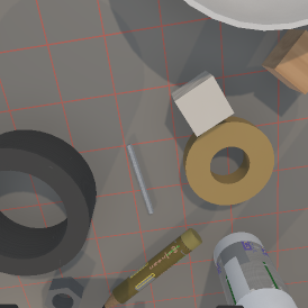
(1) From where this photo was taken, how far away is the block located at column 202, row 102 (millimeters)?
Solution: About 257 mm
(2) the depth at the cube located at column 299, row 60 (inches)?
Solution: About 9.9 in
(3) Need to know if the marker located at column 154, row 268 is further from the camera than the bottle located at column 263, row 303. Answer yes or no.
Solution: Yes
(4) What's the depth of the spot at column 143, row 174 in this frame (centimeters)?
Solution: About 30.6 cm
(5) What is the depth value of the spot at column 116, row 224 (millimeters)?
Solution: About 321 mm
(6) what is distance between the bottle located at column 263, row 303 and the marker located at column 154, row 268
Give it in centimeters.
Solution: About 10.9 cm
